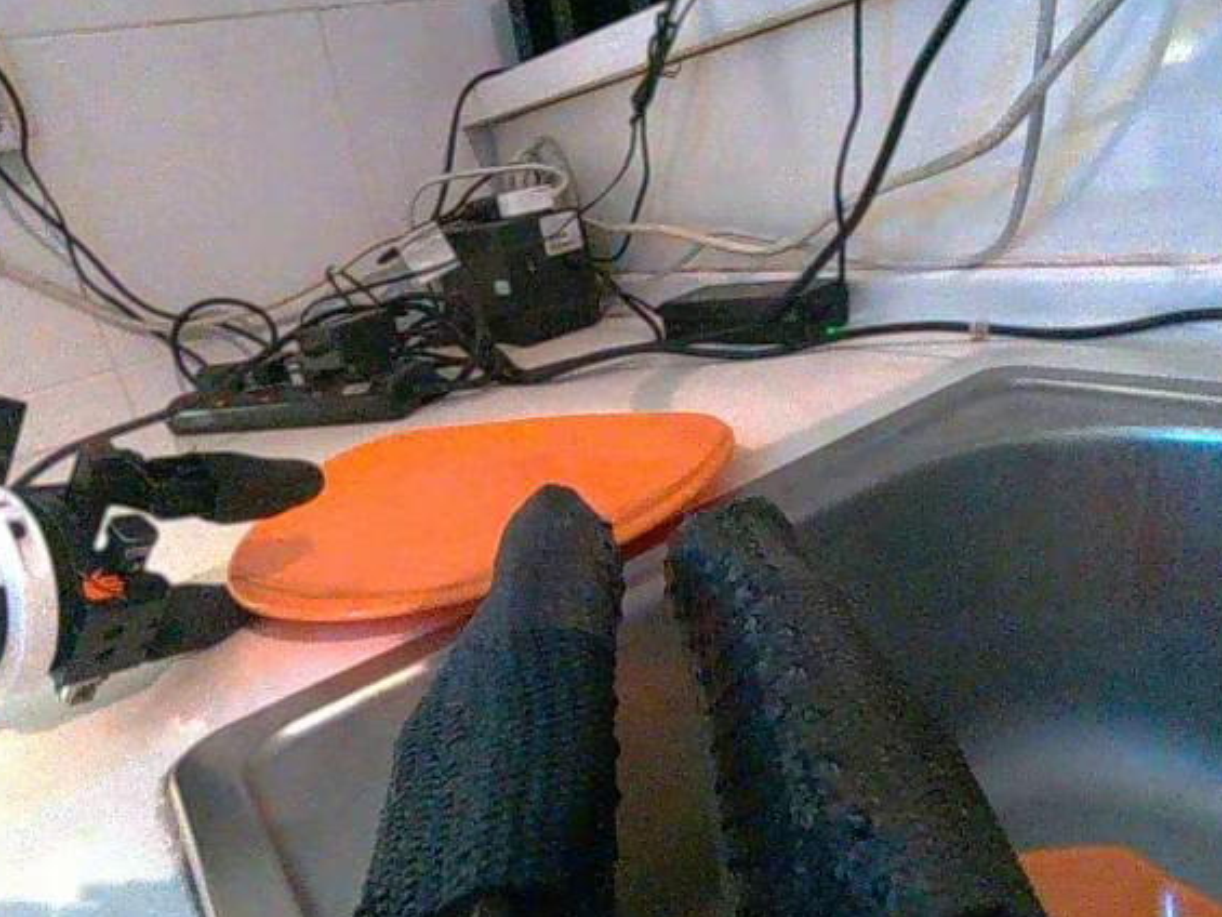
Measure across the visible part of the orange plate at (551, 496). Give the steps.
Physical size ≈ 21.9 cm
Opposite edges: (237, 553), (722, 466)
Size in pixels = sqrt((722 - 237)^2 + (553 - 466)^2) = 493 px
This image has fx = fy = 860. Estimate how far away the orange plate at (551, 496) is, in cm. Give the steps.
Distance = focal length * physical size / size in pixels = 860 * 21.9 / 493 = 38.2 cm
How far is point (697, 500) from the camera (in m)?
0.355
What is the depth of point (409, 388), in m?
0.636
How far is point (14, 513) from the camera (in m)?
0.267
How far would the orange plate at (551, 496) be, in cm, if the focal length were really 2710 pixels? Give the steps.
Distance = focal length * physical size / size in pixels = 2710 * 21.9 / 493 = 120.4 cm
